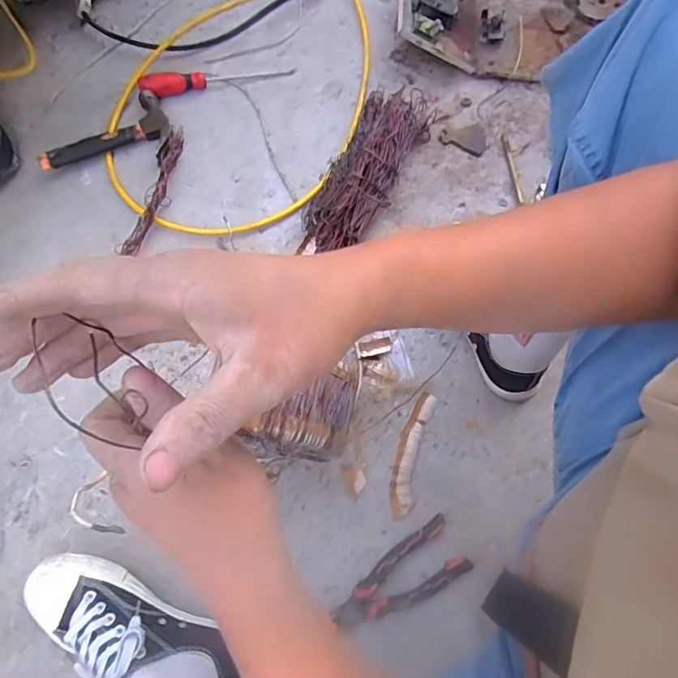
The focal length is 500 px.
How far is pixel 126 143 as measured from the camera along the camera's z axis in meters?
0.743

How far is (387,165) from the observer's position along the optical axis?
710 mm

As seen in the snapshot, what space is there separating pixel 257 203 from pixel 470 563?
1.859 feet

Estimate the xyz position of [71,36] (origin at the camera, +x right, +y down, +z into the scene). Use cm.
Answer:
(-44.4, -50.3, 82.6)

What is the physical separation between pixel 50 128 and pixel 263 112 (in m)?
0.328

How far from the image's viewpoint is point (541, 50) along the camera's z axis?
0.880m

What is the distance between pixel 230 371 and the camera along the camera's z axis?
19.3cm

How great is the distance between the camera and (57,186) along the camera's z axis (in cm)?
73.0

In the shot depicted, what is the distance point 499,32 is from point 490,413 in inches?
25.87

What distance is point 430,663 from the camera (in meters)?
0.531

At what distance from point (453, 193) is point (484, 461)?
0.409 m

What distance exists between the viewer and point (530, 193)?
783 millimetres

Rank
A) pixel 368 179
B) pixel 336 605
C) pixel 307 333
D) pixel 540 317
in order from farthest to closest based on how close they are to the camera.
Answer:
pixel 368 179, pixel 336 605, pixel 540 317, pixel 307 333

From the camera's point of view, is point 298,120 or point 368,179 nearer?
point 368,179

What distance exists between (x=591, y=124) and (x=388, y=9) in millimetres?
686

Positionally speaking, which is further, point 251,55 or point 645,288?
point 251,55

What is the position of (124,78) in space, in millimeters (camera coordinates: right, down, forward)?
(-343, -417, 795)

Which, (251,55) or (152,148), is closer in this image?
(152,148)

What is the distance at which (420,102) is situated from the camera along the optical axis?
0.772 meters

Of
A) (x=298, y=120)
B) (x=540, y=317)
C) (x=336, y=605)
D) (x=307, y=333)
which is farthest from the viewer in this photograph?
(x=298, y=120)

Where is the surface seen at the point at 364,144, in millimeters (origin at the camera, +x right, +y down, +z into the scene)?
(36, -277, 710)

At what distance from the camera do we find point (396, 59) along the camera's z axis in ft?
2.824

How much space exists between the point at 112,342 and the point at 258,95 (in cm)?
70.6
